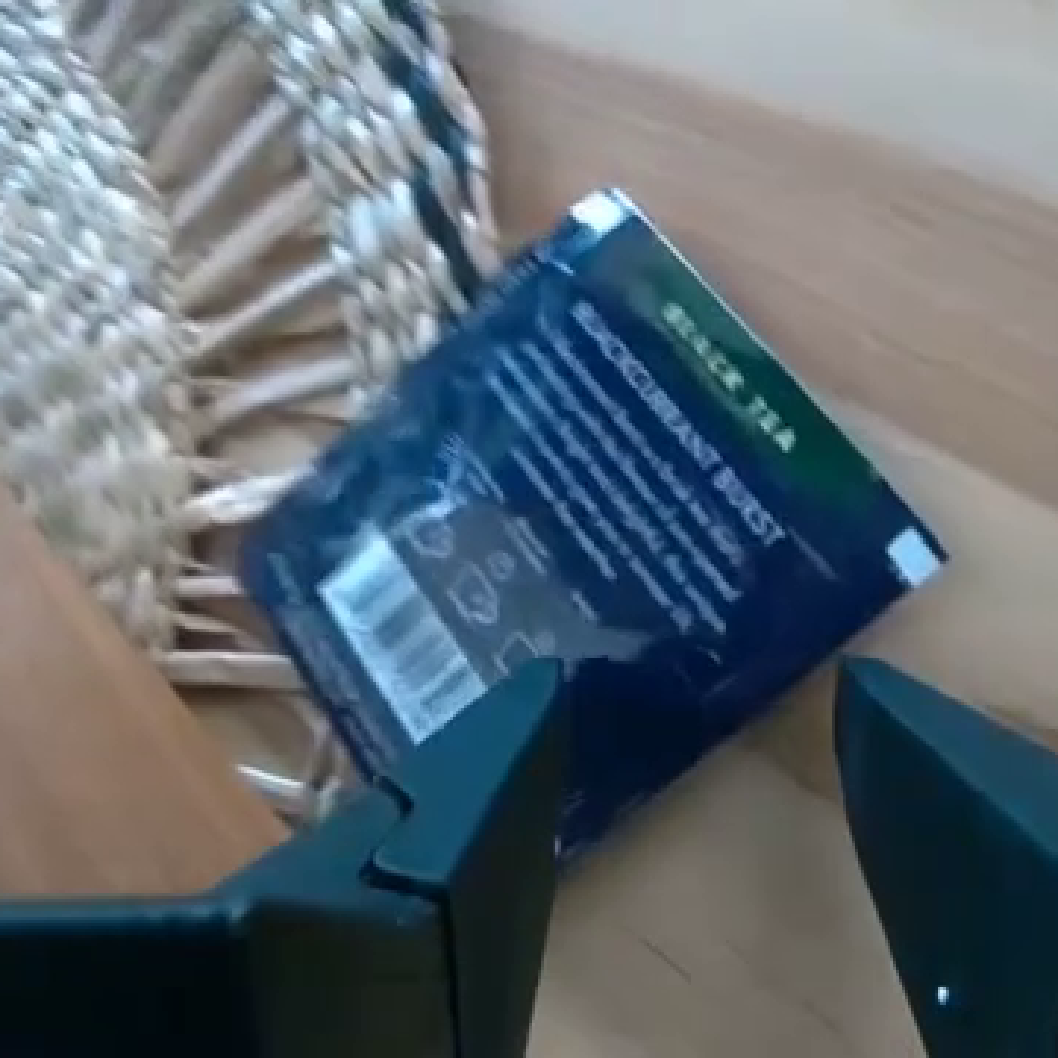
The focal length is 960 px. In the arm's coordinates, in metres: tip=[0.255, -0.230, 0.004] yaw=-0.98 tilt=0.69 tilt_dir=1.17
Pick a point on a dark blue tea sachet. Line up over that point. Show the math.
Dark blue tea sachet: at (583, 504)
Where the gripper would land: (729, 696)
Error right in the picture ≈ -0.016 m
Error up in the picture ≈ 0.024 m
Picture right, in the arm's axes = (cos(yaw), sin(yaw)) = (cos(-0.98), sin(-0.98)) = (0.557, -0.830)
Picture up, in the arm's axes = (-sin(yaw), cos(yaw)) = (0.830, 0.557)
Move = error right × picture right + error up × picture up = -0.016 × (0.557, -0.830) + 0.024 × (0.830, 0.557) = (0.011, 0.027) m
New position = tip + move = (0.255, -0.230) + (0.011, 0.027) = (0.266, -0.203) m
Length of the move = √(0.011² + 0.027²) = 0.029 m
Lined up before the move (within 0.02 m)? 0.029 ≥ 0.02, so no
